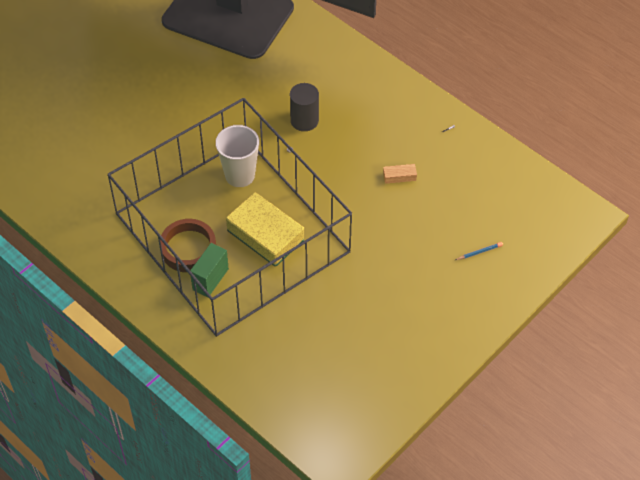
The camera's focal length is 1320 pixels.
Looking through the camera, the cup at [238, 154] is about 8 feet away.
The range from the camera to the box at [210, 268] is 7 feet.
The z-distance from the camera to the point at [168, 479] is 6 feet.
Of the pair the point at [587, 455] and the point at [161, 243], the one farther out is the point at [587, 455].
Along the camera's viewing axis, the cylinder at [304, 107] is 8 feet out.
The depth of the sponge at [264, 228] is 7 feet.
The distance separating the box at [210, 268] and the point at [353, 33] is roughly 2 feet.
The distance from the camera to the point at [332, 9] is 11 feet.
